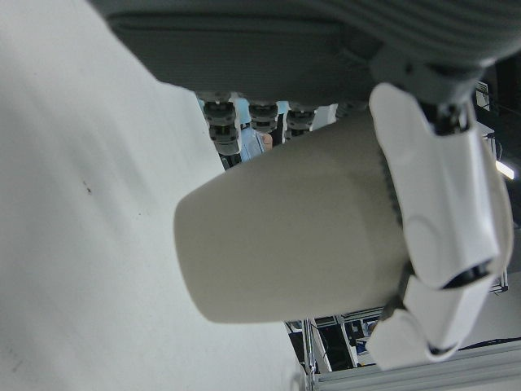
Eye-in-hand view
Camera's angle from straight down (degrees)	78
